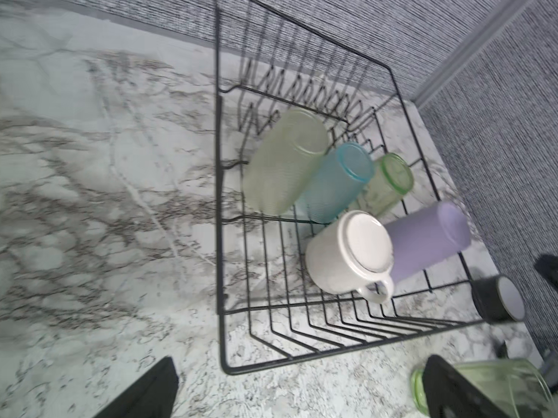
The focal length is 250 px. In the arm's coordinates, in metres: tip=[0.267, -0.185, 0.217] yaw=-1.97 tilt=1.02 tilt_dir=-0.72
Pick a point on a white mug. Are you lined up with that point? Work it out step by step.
White mug: at (348, 253)
Going straight down, the gripper lands at: (202, 371)
Gap right in the picture ≈ 0.117 m
Gap up in the picture ≈ 0.105 m
Picture right, in the arm's axes = (cos(yaw), sin(yaw)) = (cos(-1.97), sin(-1.97)) = (-0.389, -0.921)
Picture up, in the arm's axes = (-sin(yaw), cos(yaw)) = (0.921, -0.389)
Move = gap right × picture right + gap up × picture up = 0.117 × (-0.389, -0.921) + 0.105 × (0.921, -0.389) = (0.051, -0.149) m
Target = tip + move = (0.267, -0.185) + (0.051, -0.149) = (0.318, -0.334) m
Length of the move = √(0.051² + (-0.149)²) = 0.157 m
Lined up (within 0.02 m)? 0.157 ≥ 0.02, so no
